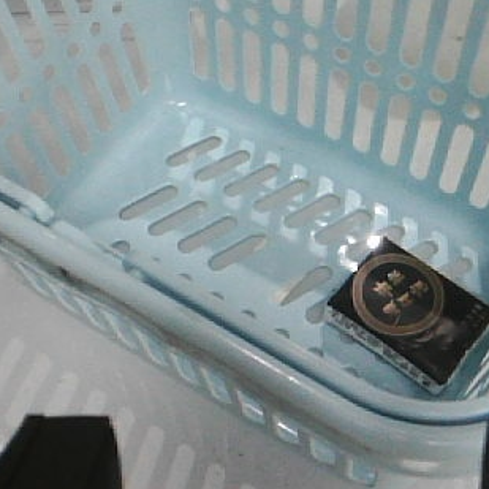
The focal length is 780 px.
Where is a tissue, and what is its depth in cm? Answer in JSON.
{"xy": [412, 309], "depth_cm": 40.2}
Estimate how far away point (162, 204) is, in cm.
46.9
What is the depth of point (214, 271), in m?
0.445
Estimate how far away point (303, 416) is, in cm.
22.6
